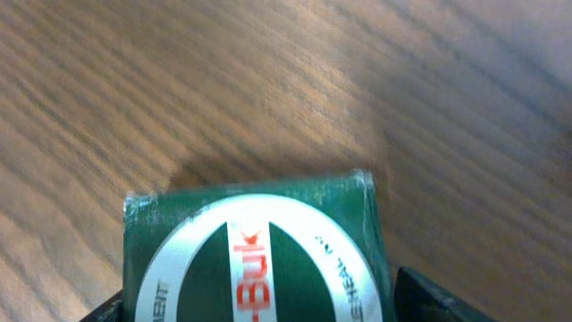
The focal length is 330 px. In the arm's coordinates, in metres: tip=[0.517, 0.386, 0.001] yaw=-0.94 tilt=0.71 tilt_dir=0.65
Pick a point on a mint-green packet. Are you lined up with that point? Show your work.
Mint-green packet: pixel (257, 279)
Spot straight below the gripper: (259, 306)
Offset right in the picture ≈ 0.000 m
Offset up in the picture ≈ 0.007 m
Picture right, in the arm's axes = (cos(yaw), sin(yaw)) = (cos(-0.94), sin(-0.94)) = (0.590, -0.808)
Picture up, in the arm's axes = (-sin(yaw), cos(yaw)) = (0.808, 0.590)
Move = offset right × picture right + offset up × picture up = 0.000 × (0.590, -0.808) + 0.007 × (0.808, 0.590) = (0.006, 0.004) m
Goal = tip + move = (0.517, 0.386) + (0.006, 0.004) = (0.523, 0.390) m
Distance to move = √(0.006² + 0.004²) = 0.007 m
Lined up (within 0.02 m)? 0.007 < 0.02, so yes
